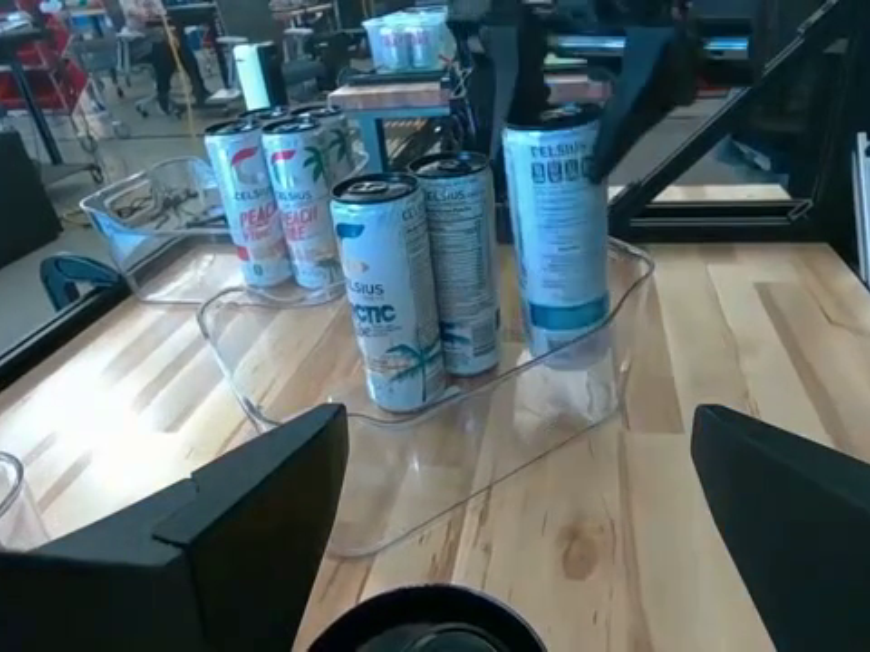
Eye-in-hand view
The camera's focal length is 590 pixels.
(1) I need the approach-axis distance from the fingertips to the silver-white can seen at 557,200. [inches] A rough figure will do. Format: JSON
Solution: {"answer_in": 9}
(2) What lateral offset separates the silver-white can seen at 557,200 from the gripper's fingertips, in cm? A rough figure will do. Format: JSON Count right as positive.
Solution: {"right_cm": 3}
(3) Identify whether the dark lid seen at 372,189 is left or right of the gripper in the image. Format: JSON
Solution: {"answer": "left"}
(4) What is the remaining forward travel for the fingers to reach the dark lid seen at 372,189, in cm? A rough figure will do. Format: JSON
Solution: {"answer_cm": 26}
